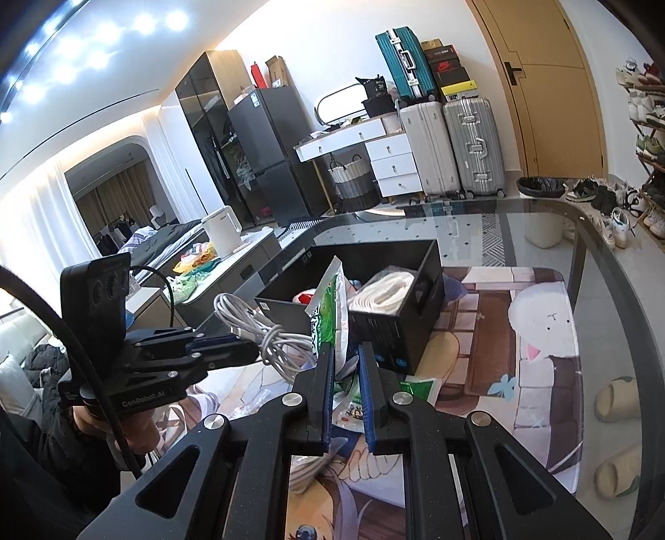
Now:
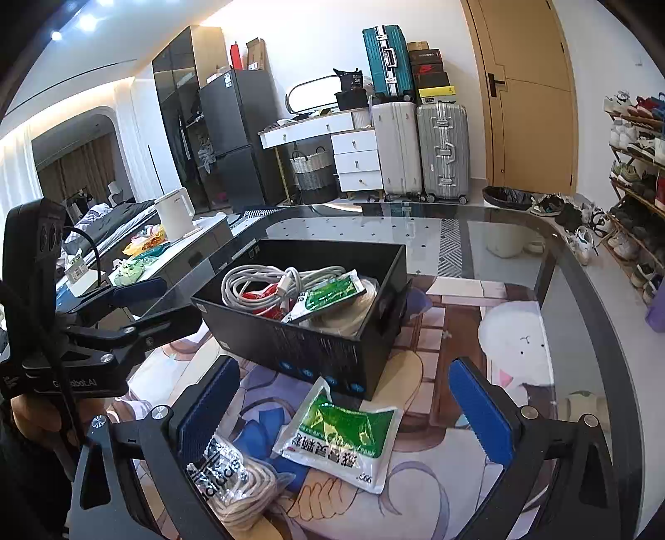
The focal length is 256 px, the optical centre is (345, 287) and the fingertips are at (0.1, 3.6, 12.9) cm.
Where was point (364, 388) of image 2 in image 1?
[407, 363]
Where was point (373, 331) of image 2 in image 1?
[411, 312]
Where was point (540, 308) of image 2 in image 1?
[567, 289]
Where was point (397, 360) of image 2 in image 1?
[437, 340]
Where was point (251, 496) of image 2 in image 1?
[307, 459]
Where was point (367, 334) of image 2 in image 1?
[405, 313]
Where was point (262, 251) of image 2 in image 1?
[313, 256]
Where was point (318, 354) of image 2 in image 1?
[367, 333]
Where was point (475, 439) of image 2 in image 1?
[505, 405]
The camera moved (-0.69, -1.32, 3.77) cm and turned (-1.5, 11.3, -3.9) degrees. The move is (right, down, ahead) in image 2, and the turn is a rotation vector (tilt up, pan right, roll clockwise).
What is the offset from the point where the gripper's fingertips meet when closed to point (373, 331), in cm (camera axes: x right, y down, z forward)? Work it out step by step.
Same point in image 1: (411, 312)
Lens distortion: small
Corrected for the turn = (411, 312) rotated by (1.5, -11.3, 3.9) degrees = (358, 307)
Disparity in y = 307 - 331 = -24 px
Pixels from centre = 307 - 287 = 20 px
Depth = (focal length × move down - pixels from centre × move ahead) / disparity = (256 × (-1.32) - 20 × 3.77) / (-24) = (-337.92 - 75.4) / (-24) = -413.32 / (-24) = 17.2 cm
Right of the camera = (x - centre x) × depth / focal length = (373 - 345) × 17.2 / 256 = 1.9 cm
Down from the camera = (y - centre y) × depth / focal length = (331 - 287) × 17.2 / 256 = 3.0 cm
Offset = (right, down, depth) - fingertips = (1.9, 3.0, 17.2) - (0.1, 3.6, 12.9) = (1.8, -0.6, 4.3) cm
Between the fingers? no
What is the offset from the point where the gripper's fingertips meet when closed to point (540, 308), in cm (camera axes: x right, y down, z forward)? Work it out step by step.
Same point in image 1: (567, 289)
Lens distortion: too large to triangulate
Depth ≈ 22.5 cm
Right of the camera ≈ 21.9 cm
Down from the camera ≈ 2.3 cm
Offset = (right, down, depth) - fingertips = (21.9, 2.3, 22.5) - (0.1, 3.6, 12.9) = (21.8, -1.3, 9.6) cm
Between the fingers? no
